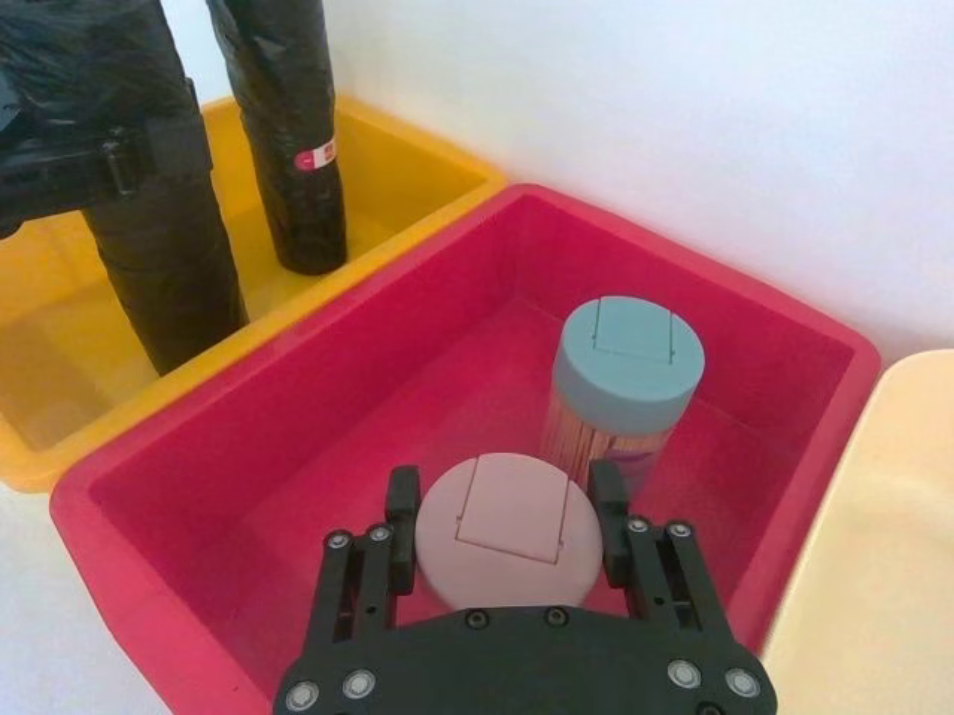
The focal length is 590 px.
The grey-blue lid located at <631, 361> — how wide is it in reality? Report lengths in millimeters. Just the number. 45
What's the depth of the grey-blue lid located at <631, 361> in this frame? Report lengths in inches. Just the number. 7.6
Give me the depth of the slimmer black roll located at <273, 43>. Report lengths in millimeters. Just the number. 240
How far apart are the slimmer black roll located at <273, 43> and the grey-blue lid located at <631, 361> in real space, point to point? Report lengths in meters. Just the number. 0.193
